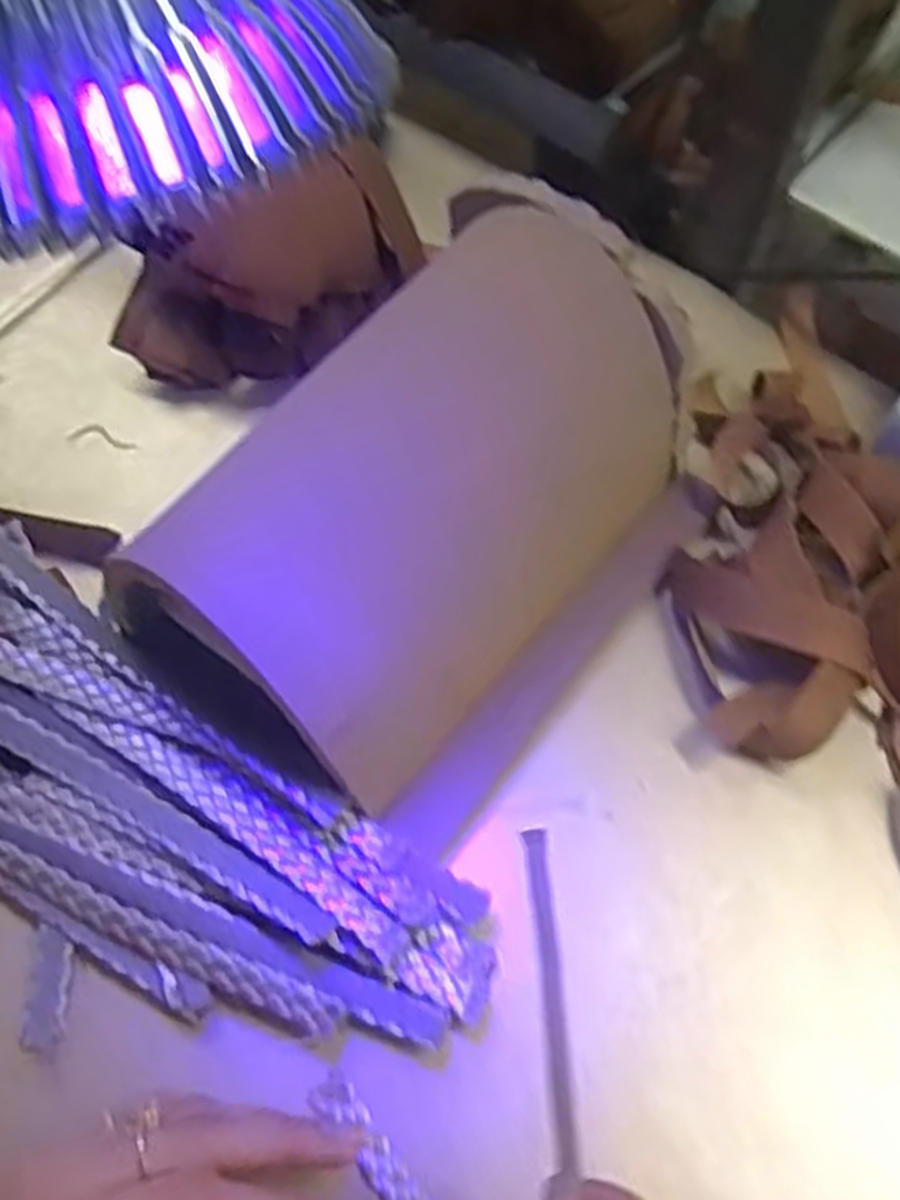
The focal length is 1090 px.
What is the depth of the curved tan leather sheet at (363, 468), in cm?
38.8
